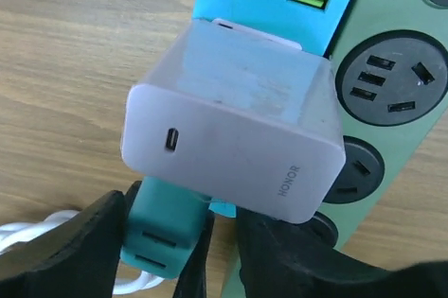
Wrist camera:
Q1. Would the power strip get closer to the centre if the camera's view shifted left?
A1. No

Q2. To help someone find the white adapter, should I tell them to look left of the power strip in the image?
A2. Yes

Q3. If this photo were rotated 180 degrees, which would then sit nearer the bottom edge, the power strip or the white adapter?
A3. The power strip

